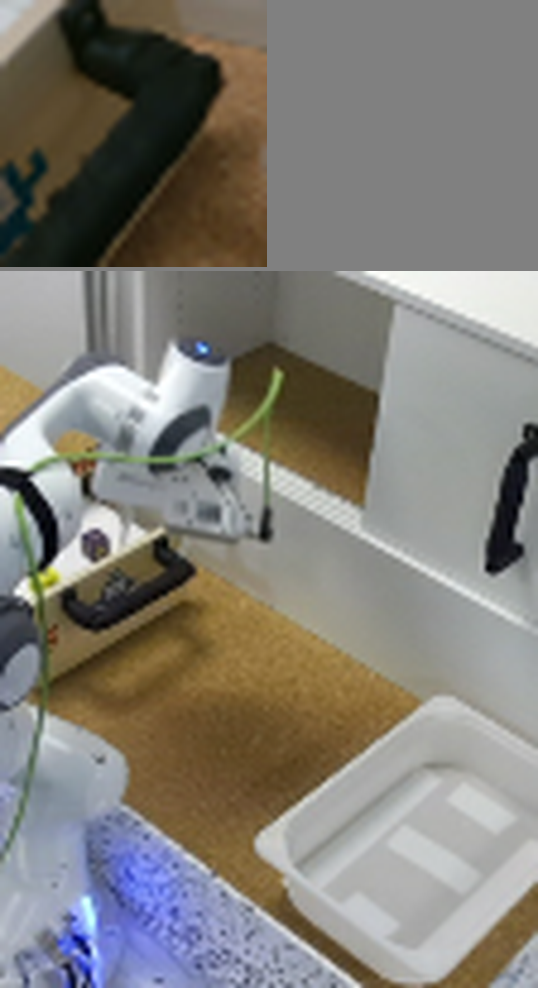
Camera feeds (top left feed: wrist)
Which is closer to the camera if you compare point (210, 43) and the handle near (83, 203)?
=> The handle near (83, 203)
How far away does point (263, 96) sit from the point where this was shot? Round it. Say it as you would aloud.
=> Fifty centimetres
Give me the depth of point (16, 70). Round it. Say it as you would aloud.
=> Thirty-two centimetres
Which object lies further away from the lens, point (103, 49) or point (3, 3)?
=> Point (3, 3)
